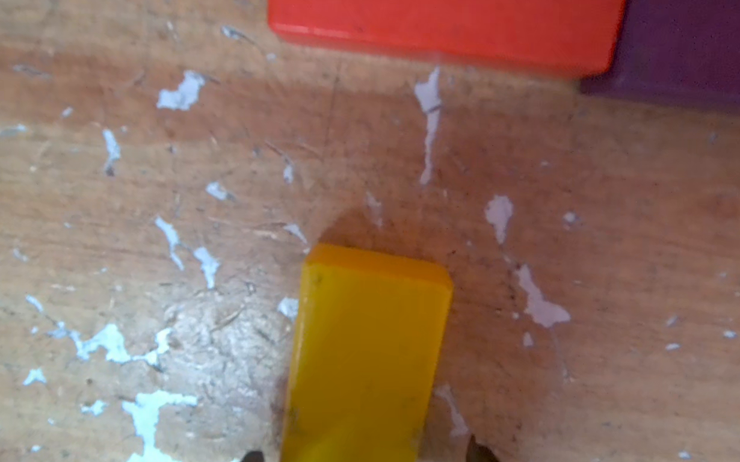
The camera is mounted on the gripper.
distance from camera to point (425,142) ... 3 inches.
camera proximity point (20,355) vs the yellow bar at (368,382) ... The yellow bar at (368,382).
point (339,428) z distance from camera ... 3 inches.
true distance the yellow bar at (368,382) to point (501,195) ... 2 inches.
estimated 3D distance, point (293,257) to point (20,355) ... 3 inches.
point (293,257) camera depth ... 4 inches.
point (420,373) depth from viewpoint ... 3 inches.
